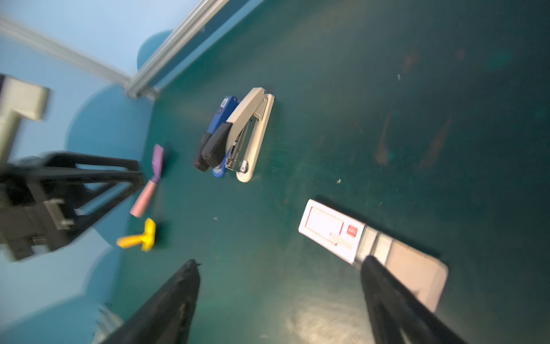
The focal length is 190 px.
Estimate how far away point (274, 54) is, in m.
0.37
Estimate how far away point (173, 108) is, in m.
0.65
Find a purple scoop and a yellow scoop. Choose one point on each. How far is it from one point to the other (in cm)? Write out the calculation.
Purple scoop: at (157, 151), depth ≈ 57.7 cm
Yellow scoop: at (146, 239), depth ≈ 49.9 cm
Offset in the image plane ≈ 21.7 cm
Depth offset = 57.7 - 49.9 = 7.8 cm
Straight-line distance = sqrt(offset in the image plane^2 + depth offset^2) = sqrt(21.7^2 + 7.8^2) = 23.1 cm
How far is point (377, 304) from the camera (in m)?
0.09
